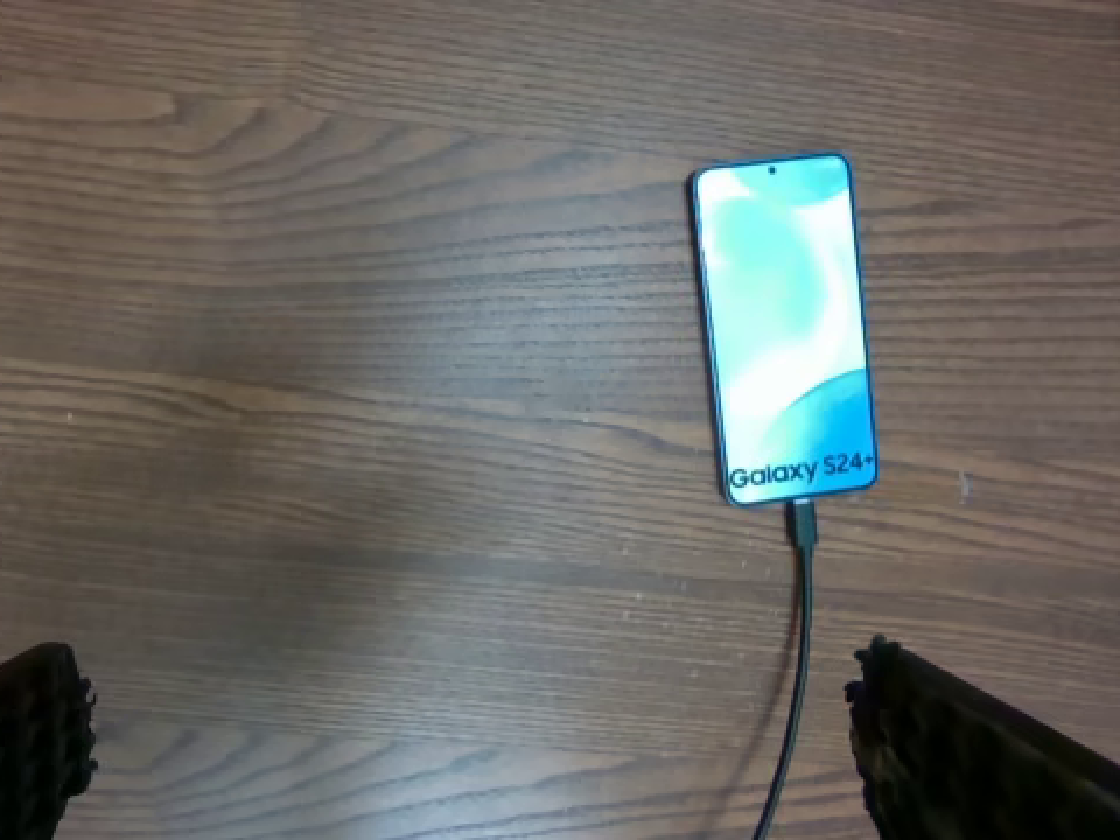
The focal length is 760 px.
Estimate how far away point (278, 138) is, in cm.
33.4
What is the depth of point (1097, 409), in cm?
37.2
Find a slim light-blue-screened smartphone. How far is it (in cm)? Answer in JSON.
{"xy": [773, 206], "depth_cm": 34.4}
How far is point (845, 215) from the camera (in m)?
0.346
